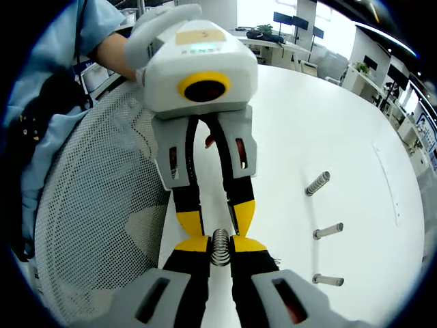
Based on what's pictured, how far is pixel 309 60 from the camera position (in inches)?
106.22

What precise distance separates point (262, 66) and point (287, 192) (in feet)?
1.969

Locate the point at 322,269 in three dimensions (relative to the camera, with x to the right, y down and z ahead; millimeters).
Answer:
(159, 156, 141)

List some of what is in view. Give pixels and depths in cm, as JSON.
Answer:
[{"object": "spring", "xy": [220, 248], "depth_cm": 9.7}]

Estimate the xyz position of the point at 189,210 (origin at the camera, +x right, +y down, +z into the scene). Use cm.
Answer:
(-2.8, 3.6, 12.2)

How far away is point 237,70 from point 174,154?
0.085 meters

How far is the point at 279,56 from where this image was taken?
5.729 ft

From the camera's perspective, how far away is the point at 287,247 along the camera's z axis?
0.170 m

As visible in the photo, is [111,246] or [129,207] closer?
[111,246]

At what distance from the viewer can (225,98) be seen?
3.44 inches

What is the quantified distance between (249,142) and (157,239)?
0.765 feet

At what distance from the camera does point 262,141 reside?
273 mm

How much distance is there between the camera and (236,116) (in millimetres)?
118

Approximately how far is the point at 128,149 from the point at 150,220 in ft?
0.440

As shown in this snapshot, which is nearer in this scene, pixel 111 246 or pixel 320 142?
pixel 111 246

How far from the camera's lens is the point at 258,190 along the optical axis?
0.718 ft

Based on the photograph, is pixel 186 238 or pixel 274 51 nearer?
pixel 186 238

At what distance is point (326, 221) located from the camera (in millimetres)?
183
